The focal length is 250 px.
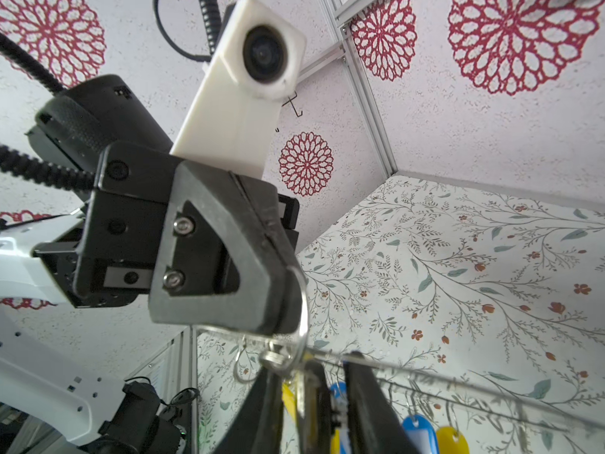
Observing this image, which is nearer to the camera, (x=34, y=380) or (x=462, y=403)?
(x=462, y=403)

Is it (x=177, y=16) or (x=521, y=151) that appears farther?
(x=177, y=16)

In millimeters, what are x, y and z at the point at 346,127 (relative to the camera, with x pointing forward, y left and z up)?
(741, -134, 276)

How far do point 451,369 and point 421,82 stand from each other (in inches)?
21.02

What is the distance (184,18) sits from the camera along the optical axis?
54.0cm

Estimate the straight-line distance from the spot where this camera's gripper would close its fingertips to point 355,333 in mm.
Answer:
371

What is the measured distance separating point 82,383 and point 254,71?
449mm

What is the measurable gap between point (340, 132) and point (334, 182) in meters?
0.137

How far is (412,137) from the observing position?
26.47 inches

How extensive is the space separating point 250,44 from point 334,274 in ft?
1.645

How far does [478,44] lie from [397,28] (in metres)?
0.180

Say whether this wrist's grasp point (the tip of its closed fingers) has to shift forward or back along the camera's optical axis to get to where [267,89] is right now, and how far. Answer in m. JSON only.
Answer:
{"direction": "forward", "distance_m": 0.028}

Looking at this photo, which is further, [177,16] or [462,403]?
[177,16]

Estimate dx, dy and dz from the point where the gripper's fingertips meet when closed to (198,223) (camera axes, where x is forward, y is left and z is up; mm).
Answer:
(13, 47, 50)

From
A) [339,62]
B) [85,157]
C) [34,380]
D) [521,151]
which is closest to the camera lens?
[85,157]

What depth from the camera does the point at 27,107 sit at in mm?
498

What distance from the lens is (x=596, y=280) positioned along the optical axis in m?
0.304

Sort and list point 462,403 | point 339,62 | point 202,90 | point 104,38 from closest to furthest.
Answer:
point 202,90
point 462,403
point 104,38
point 339,62

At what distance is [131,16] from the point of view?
0.511 meters

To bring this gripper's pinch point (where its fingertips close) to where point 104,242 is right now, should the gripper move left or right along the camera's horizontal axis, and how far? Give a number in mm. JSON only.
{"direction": "left", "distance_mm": 88}

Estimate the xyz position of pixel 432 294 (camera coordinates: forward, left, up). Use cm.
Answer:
(40.9, -21.6, -10.5)

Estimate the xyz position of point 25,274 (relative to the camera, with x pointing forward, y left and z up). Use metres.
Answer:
(0.199, 0.201, -0.032)

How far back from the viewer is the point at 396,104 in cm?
65.3

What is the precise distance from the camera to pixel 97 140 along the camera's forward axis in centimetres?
15.6

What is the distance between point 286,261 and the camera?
0.070m

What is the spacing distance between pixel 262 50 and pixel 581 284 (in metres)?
0.451

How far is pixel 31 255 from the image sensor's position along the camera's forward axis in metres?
0.195
